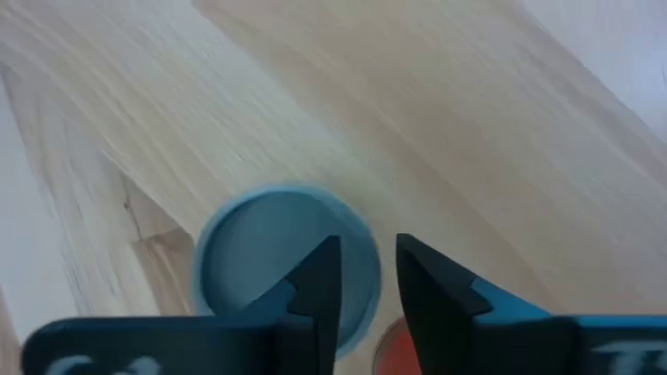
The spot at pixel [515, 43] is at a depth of 18 centimetres.
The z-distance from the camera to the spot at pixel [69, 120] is 22 centimetres.
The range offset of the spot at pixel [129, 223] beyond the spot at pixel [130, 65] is 5 centimetres.
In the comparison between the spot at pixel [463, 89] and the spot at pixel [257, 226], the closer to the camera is the spot at pixel [257, 226].
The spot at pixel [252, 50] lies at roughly 17 centimetres from the camera.
